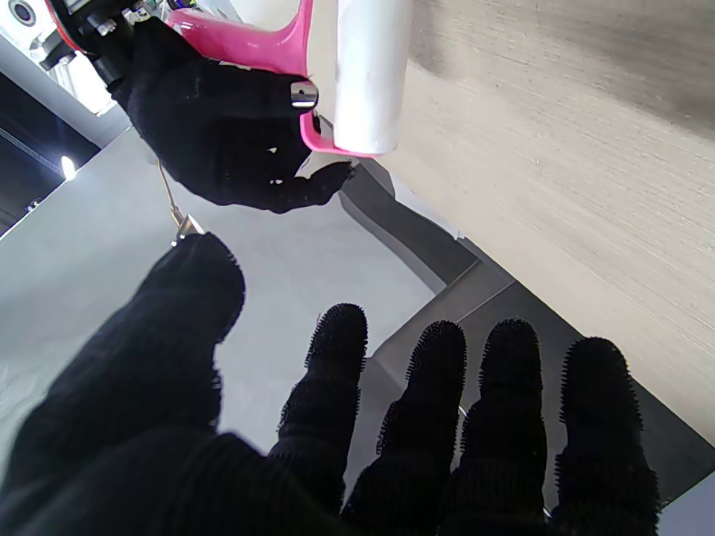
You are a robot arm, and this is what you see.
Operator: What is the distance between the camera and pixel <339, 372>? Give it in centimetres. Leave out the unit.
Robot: 11.9
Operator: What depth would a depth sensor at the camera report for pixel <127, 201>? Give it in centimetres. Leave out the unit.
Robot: 91.1
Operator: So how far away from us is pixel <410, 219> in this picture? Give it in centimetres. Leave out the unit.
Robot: 71.1
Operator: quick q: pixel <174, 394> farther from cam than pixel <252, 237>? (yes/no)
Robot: no
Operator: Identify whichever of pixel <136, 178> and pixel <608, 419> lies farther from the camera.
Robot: pixel <136, 178>
